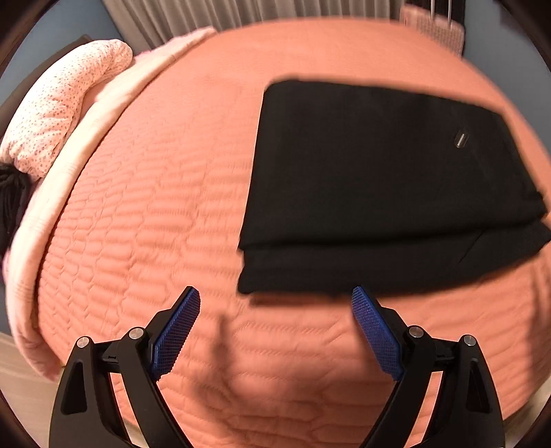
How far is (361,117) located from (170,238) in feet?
0.662

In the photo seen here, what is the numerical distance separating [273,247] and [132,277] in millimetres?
135

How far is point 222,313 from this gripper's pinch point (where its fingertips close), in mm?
41

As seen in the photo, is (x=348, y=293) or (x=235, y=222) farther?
(x=235, y=222)

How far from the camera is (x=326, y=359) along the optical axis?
0.110 m

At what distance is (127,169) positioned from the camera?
23.7 centimetres

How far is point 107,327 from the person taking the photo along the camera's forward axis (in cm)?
13.9

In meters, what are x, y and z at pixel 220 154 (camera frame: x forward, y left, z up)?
(0.205, 0.058, 0.080)

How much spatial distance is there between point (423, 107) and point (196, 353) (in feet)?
0.992

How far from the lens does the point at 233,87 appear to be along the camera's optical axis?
0.919 feet

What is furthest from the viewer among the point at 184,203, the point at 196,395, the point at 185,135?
the point at 185,135

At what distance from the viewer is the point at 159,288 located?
0.480 ft

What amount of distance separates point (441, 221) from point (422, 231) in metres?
0.017

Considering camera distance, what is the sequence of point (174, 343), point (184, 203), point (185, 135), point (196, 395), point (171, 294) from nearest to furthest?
point (174, 343) < point (196, 395) < point (171, 294) < point (184, 203) < point (185, 135)

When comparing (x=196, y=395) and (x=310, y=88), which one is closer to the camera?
(x=196, y=395)

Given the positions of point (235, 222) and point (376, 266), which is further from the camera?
point (235, 222)

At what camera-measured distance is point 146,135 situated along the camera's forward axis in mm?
269

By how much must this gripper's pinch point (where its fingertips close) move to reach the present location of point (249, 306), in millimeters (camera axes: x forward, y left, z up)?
(2, 17, -13)

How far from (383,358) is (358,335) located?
0.046 metres

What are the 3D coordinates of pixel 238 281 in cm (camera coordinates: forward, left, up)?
(14.1, 2.6, -3.3)

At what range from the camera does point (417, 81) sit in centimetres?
23.1

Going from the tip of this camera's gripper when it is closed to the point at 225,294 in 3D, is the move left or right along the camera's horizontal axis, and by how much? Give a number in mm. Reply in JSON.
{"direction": "left", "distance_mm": 34}

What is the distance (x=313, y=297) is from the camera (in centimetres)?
12.8

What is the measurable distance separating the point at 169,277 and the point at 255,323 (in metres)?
0.076

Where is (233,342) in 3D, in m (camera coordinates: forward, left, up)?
(0.123, 0.028, -0.071)

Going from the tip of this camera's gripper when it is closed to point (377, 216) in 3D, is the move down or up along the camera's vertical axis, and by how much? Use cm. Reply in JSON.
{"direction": "up", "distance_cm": 4.4}

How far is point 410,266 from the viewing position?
0.113 meters
